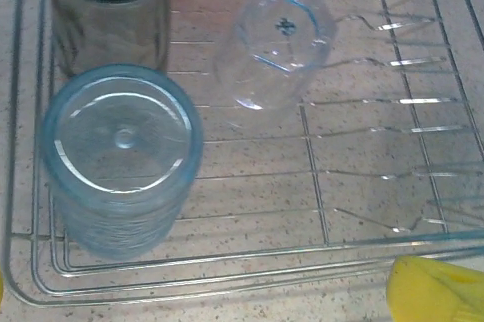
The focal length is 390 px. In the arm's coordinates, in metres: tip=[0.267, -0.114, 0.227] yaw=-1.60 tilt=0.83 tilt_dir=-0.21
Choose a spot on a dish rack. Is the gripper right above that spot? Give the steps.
Dish rack: pixel (383, 169)
Spot straight below the gripper: (137, 273)
Offset right in the image ≈ 0.217 m
Offset up in the image ≈ 0.091 m
Image right, in the arm's axes = (cos(yaw), sin(yaw)) = (cos(-1.60), sin(-1.60)) = (-0.029, -1.000)
Image up, in the arm's axes = (-sin(yaw), cos(yaw)) = (1.000, -0.029)
Move = offset right × image right + offset up × image up = 0.217 × (-0.029, -1.000) + 0.091 × (1.000, -0.029) = (0.085, -0.220) m
Target = tip + move = (0.267, -0.114) + (0.085, -0.220) = (0.352, -0.334) m
Length of the move = √(0.085² + (-0.220)²) = 0.236 m
Lined up (within 0.02 m)? 0.236 ≥ 0.02, so no
